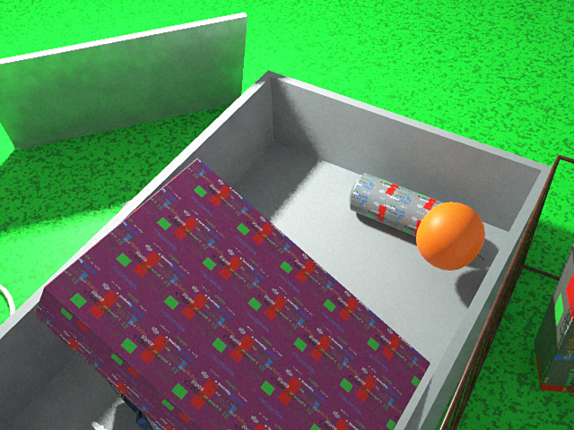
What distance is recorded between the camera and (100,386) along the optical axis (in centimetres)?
78.6

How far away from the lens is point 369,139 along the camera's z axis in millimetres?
951

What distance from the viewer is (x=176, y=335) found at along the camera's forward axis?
1.857ft

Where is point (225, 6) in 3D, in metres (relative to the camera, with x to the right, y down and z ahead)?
(-0.115, -0.391, 1.333)

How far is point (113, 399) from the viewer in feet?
2.539

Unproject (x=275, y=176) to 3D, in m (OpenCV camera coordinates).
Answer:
(-0.016, -0.055, 1.010)

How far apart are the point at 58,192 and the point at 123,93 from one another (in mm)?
166

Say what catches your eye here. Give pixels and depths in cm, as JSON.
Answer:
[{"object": "can", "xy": [390, 203], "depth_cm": 90.1}, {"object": "laptop", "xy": [122, 81], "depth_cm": 97.8}, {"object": "box", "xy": [227, 321], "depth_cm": 59.2}]

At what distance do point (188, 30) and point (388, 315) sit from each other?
0.440 m

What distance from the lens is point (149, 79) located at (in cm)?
99.3

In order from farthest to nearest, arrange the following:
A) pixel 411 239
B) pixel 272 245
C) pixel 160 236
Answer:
pixel 411 239 → pixel 272 245 → pixel 160 236

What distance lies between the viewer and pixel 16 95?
3.068 ft

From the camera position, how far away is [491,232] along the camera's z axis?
3.038 feet

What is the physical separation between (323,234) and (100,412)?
353 millimetres

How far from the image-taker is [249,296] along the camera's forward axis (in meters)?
0.614

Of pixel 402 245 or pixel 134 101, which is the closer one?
pixel 402 245

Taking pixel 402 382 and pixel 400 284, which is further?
pixel 400 284

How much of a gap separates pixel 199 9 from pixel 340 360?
900mm
